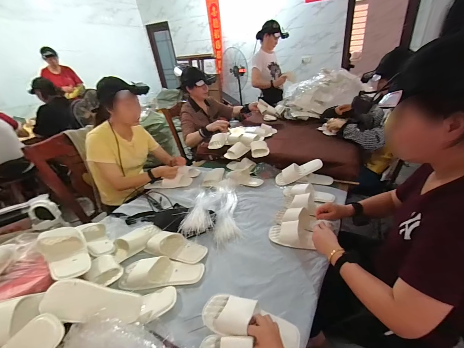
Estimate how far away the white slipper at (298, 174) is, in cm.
112.3
